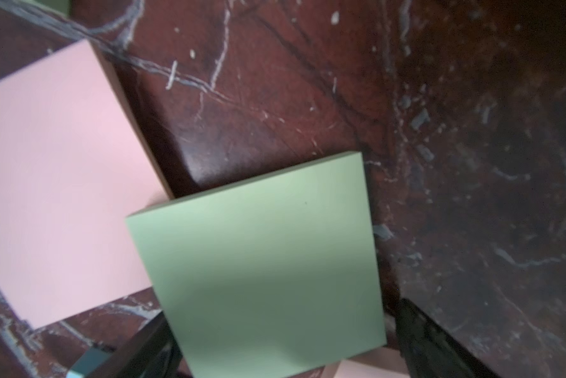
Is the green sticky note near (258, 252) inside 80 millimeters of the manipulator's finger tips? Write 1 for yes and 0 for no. 1
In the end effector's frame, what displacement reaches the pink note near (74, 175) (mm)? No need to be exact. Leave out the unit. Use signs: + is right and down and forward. -75, -58, 4
